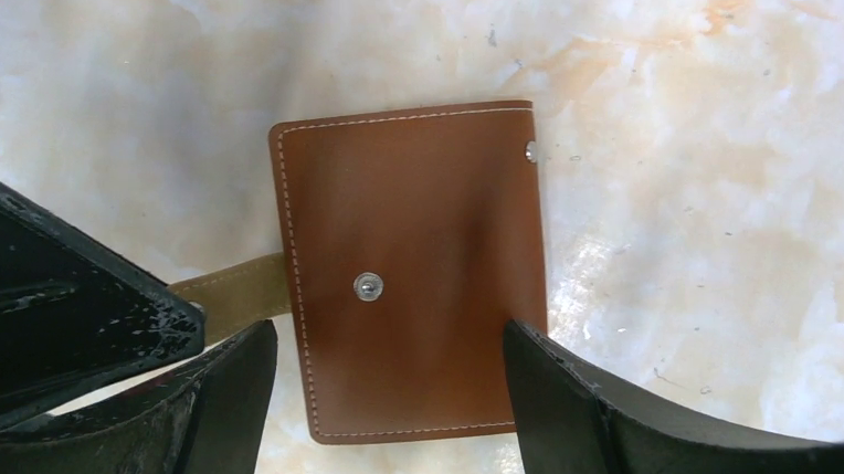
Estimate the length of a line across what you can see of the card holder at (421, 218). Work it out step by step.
Physical size ≈ 10.3 cm
Edges: (347, 116), (370, 442)
Apparent size = √((370 - 347)² + (442 - 116)²) = 327 px
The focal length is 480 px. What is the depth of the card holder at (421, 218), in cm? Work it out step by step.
Depth = focal length · physical size / apparent size = 480 · 10.3 / 327 = 15.1 cm
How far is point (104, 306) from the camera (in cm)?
10.7
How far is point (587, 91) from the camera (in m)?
0.15
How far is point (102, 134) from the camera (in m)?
0.16
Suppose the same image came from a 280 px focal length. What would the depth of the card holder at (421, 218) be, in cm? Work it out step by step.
Depth = focal length · physical size / apparent size = 280 · 10.3 / 327 = 8.8 cm
